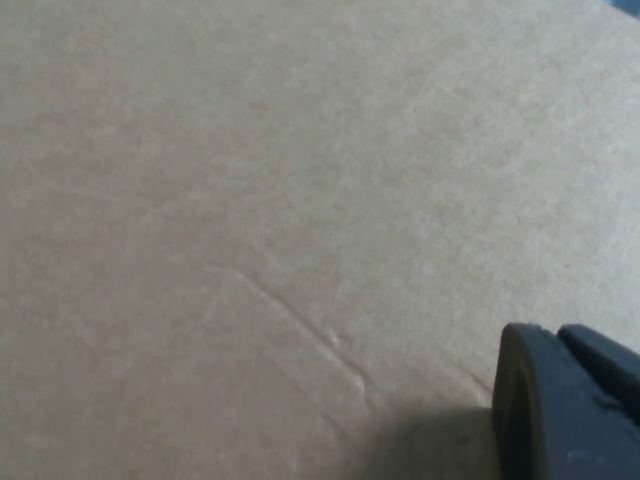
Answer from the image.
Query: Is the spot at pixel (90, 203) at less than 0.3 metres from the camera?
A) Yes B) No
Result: A
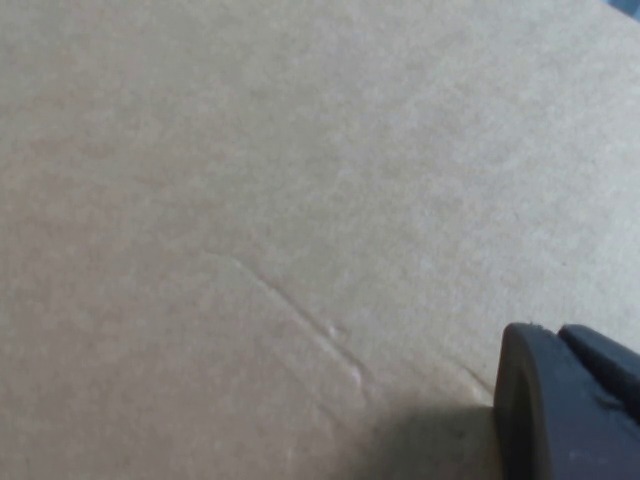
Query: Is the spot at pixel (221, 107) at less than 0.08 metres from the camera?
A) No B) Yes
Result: A
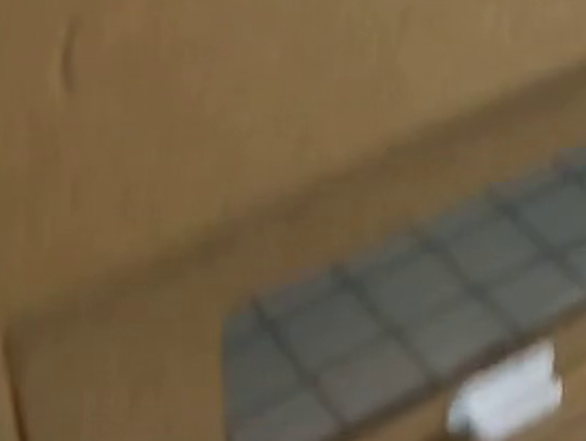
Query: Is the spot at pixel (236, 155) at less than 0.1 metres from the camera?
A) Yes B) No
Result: B
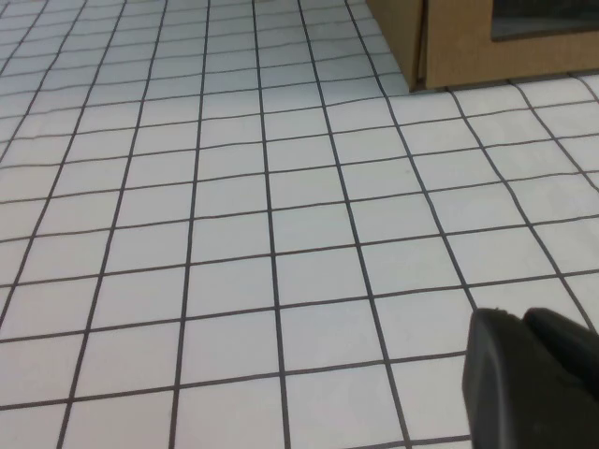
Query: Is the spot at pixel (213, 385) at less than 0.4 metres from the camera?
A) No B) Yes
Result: B
